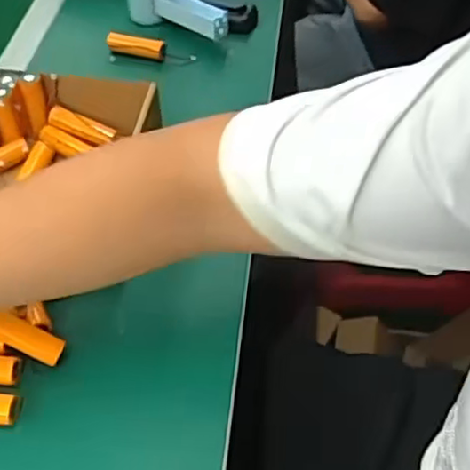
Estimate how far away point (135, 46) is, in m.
0.757
